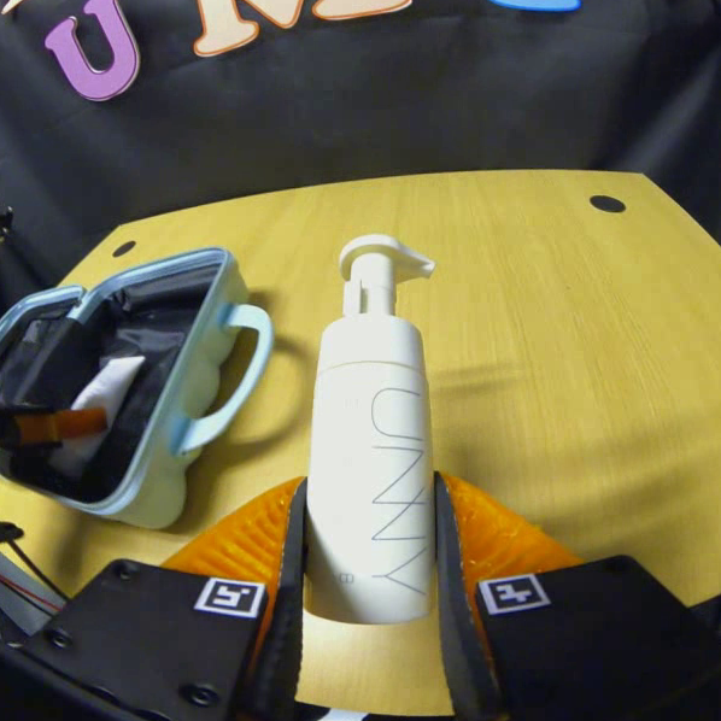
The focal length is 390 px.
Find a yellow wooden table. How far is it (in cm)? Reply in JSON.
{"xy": [625, 385], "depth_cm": 28.6}
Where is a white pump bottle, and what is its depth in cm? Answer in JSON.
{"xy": [371, 421], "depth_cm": 12.7}
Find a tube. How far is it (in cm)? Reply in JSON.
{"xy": [106, 391], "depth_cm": 34.8}
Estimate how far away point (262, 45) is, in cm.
48.7
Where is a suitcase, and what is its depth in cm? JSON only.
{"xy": [166, 469], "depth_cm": 24.6}
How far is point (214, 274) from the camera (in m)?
0.424
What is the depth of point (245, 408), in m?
0.345
